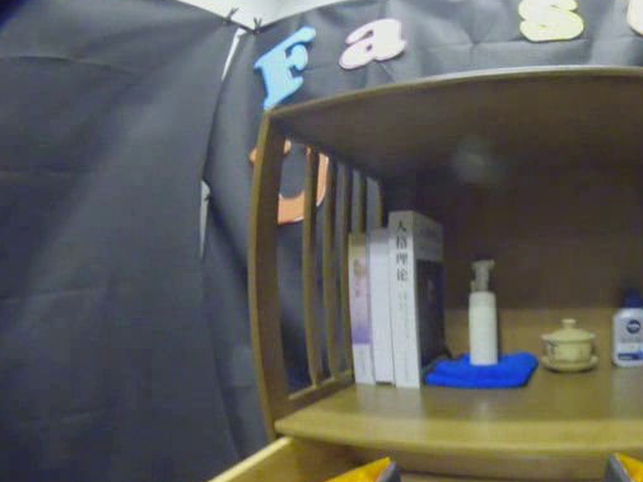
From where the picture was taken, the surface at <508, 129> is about 459 mm away.
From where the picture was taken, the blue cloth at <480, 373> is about 486 mm away.
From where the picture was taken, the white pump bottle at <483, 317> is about 579 mm away.
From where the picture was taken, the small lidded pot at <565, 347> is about 480 mm away.
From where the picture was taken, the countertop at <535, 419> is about 327 mm away.
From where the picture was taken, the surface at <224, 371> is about 1242 mm away.
